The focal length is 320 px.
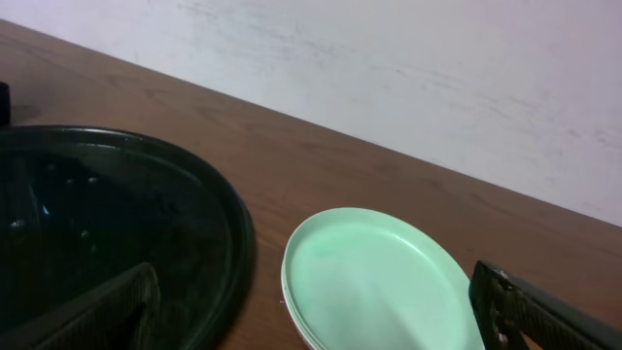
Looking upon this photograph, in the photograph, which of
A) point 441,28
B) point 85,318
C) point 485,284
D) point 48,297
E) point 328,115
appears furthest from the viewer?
point 328,115

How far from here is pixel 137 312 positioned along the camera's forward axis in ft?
0.280

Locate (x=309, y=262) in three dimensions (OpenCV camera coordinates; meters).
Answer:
(0.001, 0.087, 0.307)

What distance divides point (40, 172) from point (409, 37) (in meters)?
0.520

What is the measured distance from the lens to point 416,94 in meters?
0.535

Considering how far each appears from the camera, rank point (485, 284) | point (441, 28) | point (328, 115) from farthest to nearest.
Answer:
point (328, 115), point (441, 28), point (485, 284)

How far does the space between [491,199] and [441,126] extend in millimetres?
147

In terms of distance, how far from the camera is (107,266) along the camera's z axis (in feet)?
0.844

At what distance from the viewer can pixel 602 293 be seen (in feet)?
1.270

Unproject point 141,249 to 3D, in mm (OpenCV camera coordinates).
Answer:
(-149, 67, 279)

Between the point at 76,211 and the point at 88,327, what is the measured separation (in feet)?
0.947

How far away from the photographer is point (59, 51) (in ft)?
2.054

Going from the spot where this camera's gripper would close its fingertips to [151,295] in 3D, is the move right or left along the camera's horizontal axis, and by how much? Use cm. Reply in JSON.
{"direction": "left", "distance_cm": 4.6}

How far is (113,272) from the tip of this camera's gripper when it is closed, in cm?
22.9

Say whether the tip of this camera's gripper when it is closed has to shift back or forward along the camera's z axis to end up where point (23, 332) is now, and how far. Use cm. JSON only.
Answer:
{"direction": "back", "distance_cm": 3.6}

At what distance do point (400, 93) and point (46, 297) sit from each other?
522mm

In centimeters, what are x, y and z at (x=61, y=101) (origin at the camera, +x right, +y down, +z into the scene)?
(-37.0, -10.8, 46.9)

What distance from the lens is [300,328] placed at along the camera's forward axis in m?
0.239

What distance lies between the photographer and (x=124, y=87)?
0.556 m

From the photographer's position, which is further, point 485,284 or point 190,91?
point 190,91

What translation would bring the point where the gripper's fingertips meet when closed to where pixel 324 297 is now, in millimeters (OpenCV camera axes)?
(15, 77, 188)

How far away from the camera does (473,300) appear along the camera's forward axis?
0.094m

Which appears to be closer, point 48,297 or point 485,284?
point 485,284

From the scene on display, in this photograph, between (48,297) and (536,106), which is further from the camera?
(536,106)

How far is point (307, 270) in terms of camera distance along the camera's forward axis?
0.299 m

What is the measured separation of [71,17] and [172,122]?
15.99 inches

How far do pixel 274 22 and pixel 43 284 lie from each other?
0.482m
